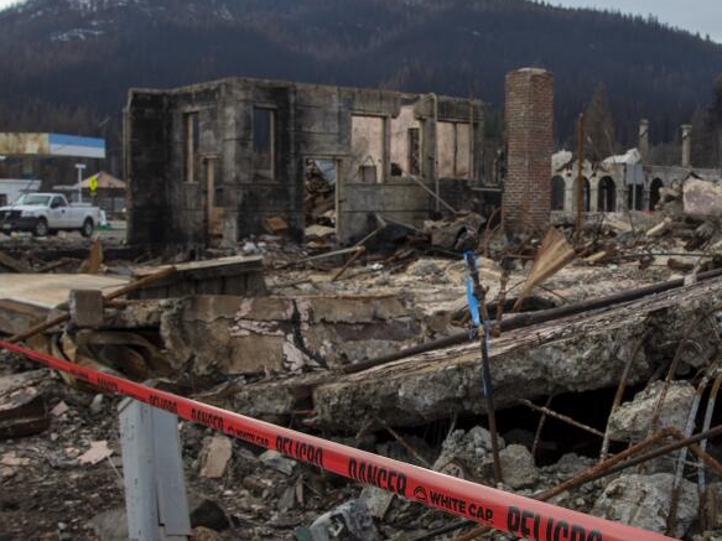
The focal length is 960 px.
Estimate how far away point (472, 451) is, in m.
4.961
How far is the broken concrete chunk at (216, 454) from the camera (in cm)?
560.9
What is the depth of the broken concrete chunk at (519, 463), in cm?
487.9
